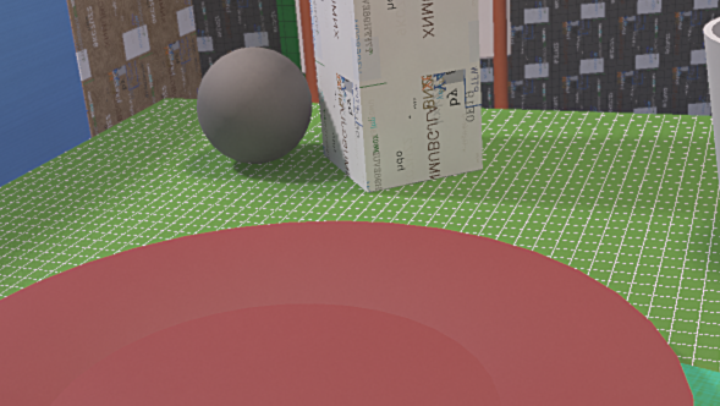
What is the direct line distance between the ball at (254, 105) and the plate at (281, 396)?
approximately 9.4 in
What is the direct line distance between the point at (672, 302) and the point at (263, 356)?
approximately 6.3 in
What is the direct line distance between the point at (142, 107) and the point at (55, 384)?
approximately 62.3 in
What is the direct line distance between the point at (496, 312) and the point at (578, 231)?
approximately 4.1 in
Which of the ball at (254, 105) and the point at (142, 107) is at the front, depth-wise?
the ball at (254, 105)
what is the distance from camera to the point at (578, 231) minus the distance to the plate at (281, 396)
approximately 4.8 in
